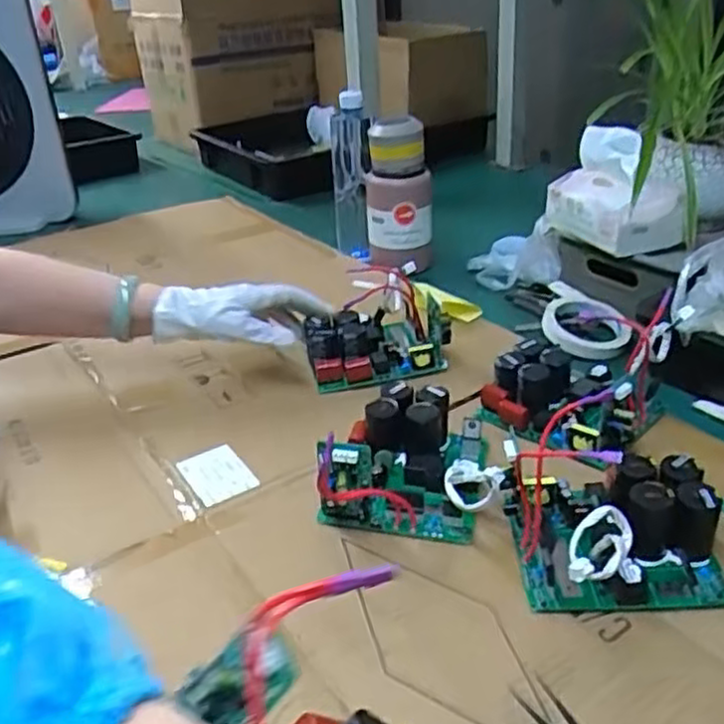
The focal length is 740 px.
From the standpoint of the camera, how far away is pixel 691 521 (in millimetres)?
515

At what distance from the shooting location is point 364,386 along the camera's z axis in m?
0.762

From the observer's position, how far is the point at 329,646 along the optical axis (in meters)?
0.482

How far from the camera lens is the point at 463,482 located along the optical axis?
57.6 centimetres

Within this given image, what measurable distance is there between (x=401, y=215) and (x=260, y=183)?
45.1 centimetres

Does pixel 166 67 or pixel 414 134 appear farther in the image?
pixel 166 67

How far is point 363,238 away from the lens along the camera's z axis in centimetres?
109.0

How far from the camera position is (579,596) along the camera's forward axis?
50.5 cm

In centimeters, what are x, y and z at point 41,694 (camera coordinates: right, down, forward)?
(-10.4, 10.8, 23.9)

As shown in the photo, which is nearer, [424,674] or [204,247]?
[424,674]

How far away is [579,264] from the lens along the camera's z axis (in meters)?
0.900

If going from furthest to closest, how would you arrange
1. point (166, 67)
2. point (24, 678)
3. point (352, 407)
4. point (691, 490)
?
point (166, 67), point (352, 407), point (691, 490), point (24, 678)

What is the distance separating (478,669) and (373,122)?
751mm

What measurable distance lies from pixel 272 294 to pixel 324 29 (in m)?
1.202

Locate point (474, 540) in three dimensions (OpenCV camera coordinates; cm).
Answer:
(8.7, 13.7, 56.5)

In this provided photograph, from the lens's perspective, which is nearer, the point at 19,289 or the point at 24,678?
the point at 24,678

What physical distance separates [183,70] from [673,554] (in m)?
1.567

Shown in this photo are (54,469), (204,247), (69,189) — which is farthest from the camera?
(69,189)

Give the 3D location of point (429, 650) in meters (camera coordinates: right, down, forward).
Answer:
(0.043, 0.187, 0.477)

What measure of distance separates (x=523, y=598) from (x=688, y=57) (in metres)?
0.685

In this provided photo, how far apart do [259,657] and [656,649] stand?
29.7 centimetres

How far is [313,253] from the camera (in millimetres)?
1146

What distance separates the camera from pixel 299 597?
29.0 cm
